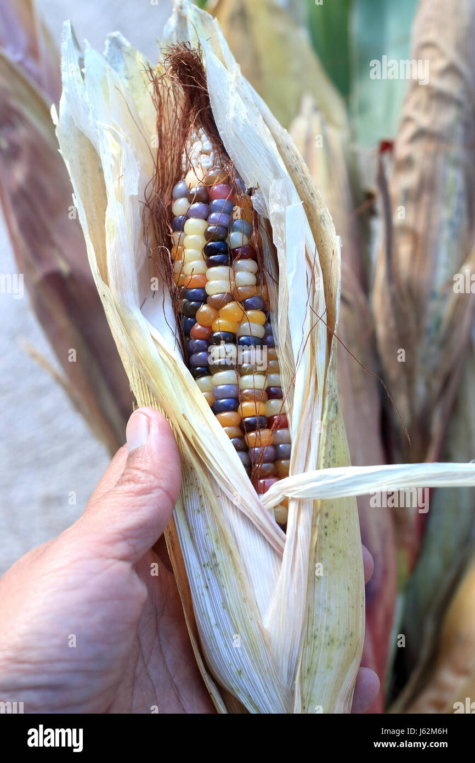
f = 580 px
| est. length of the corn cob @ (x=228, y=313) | 14 cm |
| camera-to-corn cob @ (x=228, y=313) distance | 20 cm |
